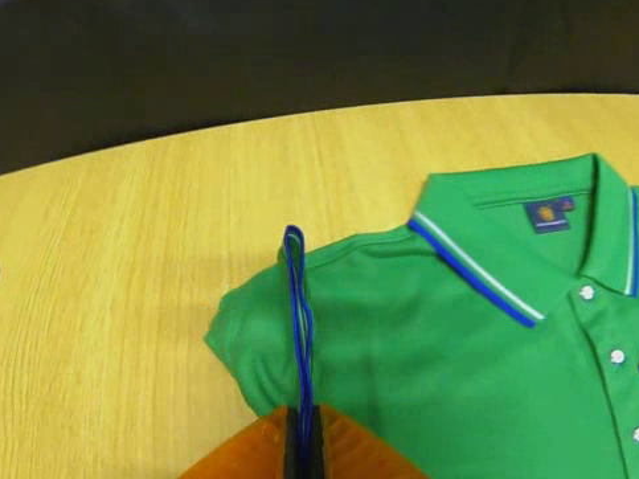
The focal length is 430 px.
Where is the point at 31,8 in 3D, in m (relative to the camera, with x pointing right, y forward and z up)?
(-0.191, 0.192, 0.176)

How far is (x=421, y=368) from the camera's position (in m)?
0.201

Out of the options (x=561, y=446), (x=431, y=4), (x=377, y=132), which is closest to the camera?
(x=561, y=446)

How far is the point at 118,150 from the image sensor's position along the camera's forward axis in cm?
33.1

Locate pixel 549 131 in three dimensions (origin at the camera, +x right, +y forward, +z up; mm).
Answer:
(198, 316, 106)

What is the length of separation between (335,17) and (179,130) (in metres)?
0.166

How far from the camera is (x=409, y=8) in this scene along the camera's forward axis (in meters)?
0.257

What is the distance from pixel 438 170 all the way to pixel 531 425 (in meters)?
0.203

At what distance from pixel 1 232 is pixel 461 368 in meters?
0.354

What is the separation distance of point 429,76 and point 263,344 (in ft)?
0.890

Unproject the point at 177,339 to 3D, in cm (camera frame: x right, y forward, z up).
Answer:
(-7.8, 21.9, -6.3)

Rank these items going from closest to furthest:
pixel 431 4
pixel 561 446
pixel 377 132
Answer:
pixel 561 446
pixel 431 4
pixel 377 132

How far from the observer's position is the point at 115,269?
251 mm

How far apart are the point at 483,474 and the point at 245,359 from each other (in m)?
0.135

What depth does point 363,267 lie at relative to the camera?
0.796 feet

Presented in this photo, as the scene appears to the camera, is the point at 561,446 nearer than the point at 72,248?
Yes

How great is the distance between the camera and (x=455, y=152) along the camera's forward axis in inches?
12.02

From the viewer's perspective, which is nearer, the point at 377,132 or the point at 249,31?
the point at 249,31

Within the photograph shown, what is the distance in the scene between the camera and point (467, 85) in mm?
334

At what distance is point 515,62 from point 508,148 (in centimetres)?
9.6

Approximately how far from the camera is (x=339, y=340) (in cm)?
21.5

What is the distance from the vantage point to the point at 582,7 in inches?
10.12

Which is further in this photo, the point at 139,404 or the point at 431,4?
the point at 431,4
